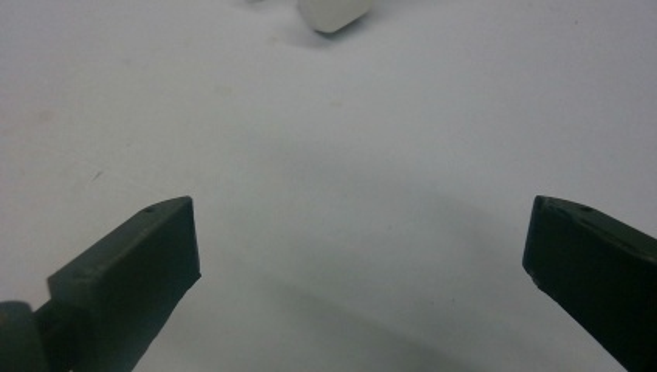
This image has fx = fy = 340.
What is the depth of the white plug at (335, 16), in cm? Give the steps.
True size ~ 3.2 cm
Endpoints: (302, 16), (360, 16)
Size in pixels = 360 - 302 = 58 px
Depth = focal length * true size / size in pixels = 340 * 3.2 / 58 = 18.8 cm
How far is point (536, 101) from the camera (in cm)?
16.7
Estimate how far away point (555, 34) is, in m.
0.189
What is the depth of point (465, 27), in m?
0.193
